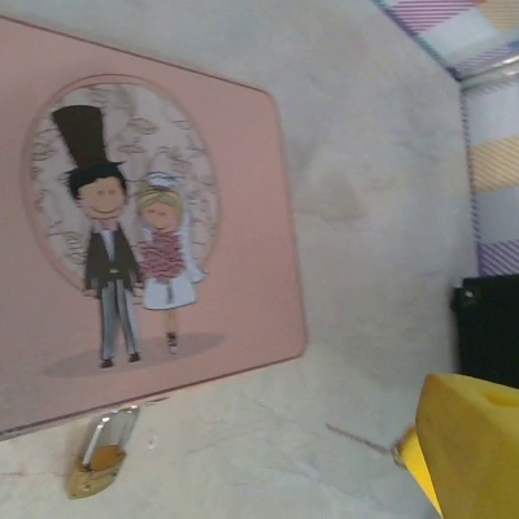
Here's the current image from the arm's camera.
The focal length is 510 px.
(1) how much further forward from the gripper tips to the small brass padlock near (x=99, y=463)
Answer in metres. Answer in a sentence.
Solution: Along the tool axis, the small brass padlock near (x=99, y=463) sits beyond the tool tip by 0.122 metres.
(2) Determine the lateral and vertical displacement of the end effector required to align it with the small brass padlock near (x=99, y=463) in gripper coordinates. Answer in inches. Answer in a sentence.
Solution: The alignment correction needed for the small brass padlock near (x=99, y=463) in the gripper's frame is 2.2 inches to the left and 7.0 inches down.
